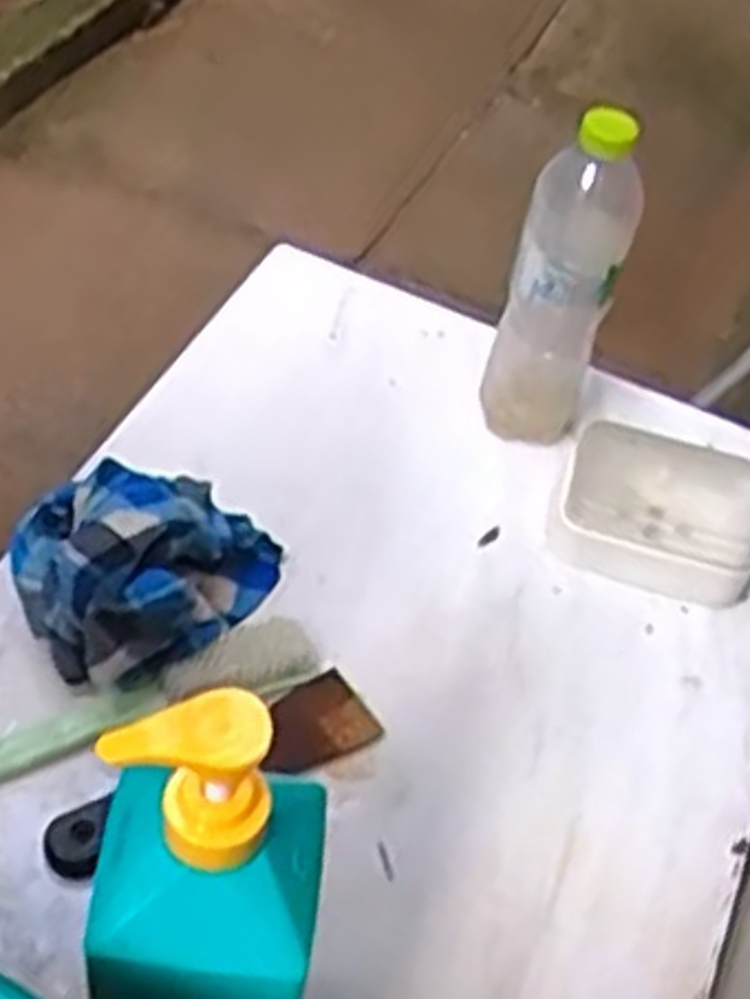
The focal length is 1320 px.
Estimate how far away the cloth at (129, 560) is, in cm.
73.5
